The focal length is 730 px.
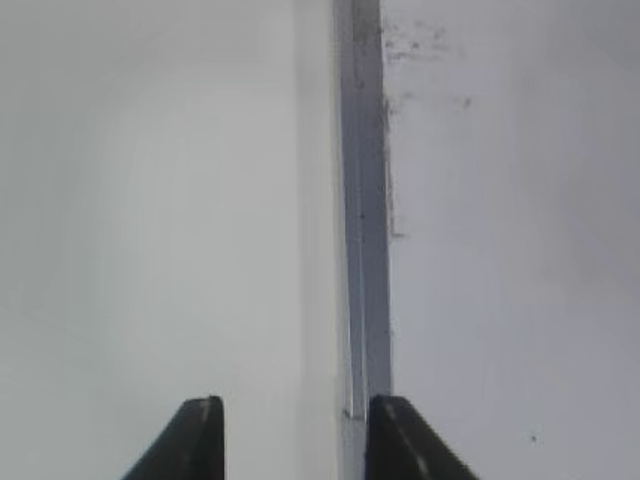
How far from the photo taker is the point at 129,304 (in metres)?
0.28

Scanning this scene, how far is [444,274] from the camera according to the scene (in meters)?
0.29

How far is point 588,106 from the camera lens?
0.30 meters

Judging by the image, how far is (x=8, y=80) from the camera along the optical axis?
28.6 centimetres

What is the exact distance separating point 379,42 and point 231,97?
2.46 inches

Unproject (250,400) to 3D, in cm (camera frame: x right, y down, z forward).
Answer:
(-2.7, 6.2, 28.2)

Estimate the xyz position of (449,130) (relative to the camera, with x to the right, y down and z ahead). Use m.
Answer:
(0.051, -0.043, 0.294)

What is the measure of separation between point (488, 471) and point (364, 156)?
0.428 ft

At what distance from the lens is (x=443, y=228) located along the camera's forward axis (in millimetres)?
290

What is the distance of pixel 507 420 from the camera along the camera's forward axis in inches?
11.27

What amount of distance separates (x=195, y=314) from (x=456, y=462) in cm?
19.9

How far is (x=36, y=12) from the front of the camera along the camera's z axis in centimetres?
28.9

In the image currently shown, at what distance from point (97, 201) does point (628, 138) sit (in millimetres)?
209

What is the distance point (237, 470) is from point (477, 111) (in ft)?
0.55

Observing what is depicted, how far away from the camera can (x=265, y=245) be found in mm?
287

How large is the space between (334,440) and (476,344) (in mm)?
66

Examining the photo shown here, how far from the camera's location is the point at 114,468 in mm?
277

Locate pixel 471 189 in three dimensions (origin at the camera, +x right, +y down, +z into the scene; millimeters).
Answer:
(59, -20, 292)
